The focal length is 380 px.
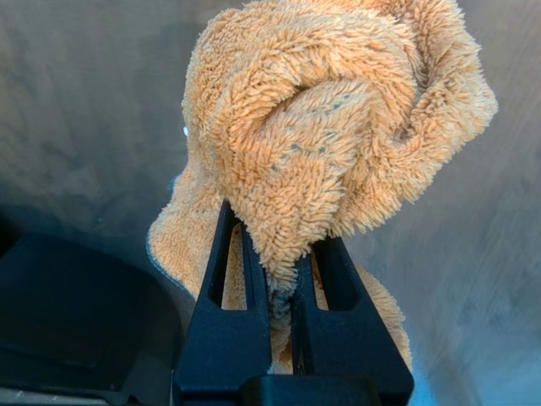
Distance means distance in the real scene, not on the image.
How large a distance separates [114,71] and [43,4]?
7.7 centimetres

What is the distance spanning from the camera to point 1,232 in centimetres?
46.5

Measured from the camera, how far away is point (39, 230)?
18.82 inches

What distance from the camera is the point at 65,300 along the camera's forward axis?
392mm

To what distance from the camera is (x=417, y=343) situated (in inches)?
28.58

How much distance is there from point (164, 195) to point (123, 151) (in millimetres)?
74

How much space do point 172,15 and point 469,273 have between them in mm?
536

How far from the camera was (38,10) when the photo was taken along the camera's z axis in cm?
31.4

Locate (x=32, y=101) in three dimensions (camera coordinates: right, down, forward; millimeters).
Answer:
(-242, -104, 366)

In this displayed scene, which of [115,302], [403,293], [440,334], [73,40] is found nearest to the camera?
[73,40]

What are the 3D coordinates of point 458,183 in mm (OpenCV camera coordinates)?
(227, -24, 483)

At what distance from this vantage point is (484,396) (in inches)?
34.91

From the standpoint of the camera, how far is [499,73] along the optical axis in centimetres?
39.7

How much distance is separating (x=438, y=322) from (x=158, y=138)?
564mm

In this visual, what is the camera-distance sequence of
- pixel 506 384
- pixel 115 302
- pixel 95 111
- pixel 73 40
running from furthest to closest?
pixel 506 384
pixel 115 302
pixel 95 111
pixel 73 40

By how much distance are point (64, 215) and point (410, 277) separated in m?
0.50

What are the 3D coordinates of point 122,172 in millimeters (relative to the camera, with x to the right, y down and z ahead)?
(-174, -36, 431)

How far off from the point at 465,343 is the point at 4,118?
0.81 metres

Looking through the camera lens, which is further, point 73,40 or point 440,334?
point 440,334

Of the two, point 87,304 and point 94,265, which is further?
point 94,265

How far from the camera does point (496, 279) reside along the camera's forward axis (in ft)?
1.98

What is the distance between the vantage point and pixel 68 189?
441 mm

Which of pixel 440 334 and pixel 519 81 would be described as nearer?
pixel 519 81
